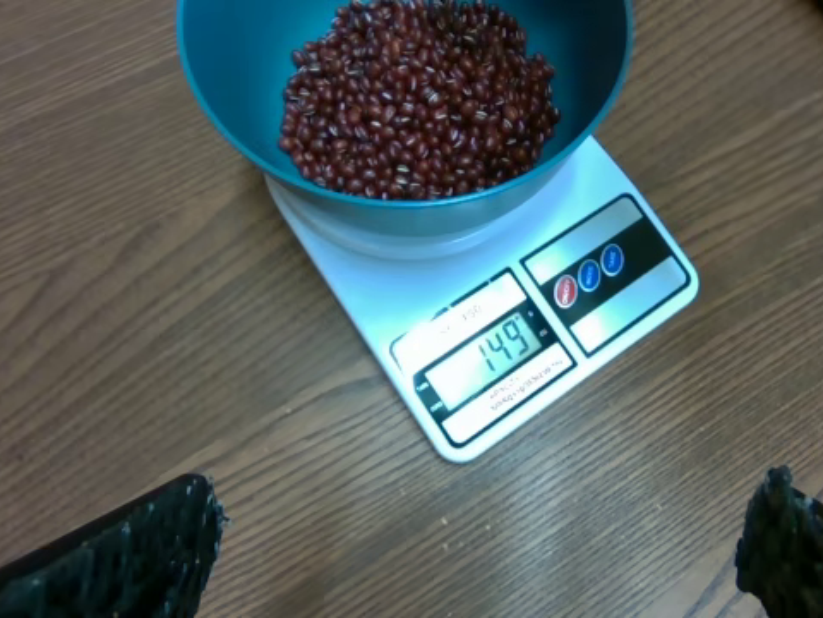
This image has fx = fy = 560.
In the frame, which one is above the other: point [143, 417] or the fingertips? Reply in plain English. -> Point [143, 417] appears above the fingertips in the frame.
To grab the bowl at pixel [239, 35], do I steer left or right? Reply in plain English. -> Relative to my fingers, the bowl at pixel [239, 35] is on my left.
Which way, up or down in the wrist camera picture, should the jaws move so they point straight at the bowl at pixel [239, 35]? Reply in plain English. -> For the jaws to point directly at the bowl at pixel [239, 35], the camera frame direction is up.
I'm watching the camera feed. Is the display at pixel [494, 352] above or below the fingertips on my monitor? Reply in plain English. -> In the photo, the display at pixel [494, 352] is above the fingertips.
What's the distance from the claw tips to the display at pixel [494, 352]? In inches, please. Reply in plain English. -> The display at pixel [494, 352] sits 6in from the gripper's fingertips.
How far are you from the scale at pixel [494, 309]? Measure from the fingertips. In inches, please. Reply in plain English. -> Distance from the fingertips to the scale at pixel [494, 309]: 7in.
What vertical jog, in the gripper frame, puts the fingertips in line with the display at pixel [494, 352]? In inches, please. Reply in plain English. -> The TCP, moving up or down in the gripper frame to center on the display at pixel [494, 352], needs to go 2in down.
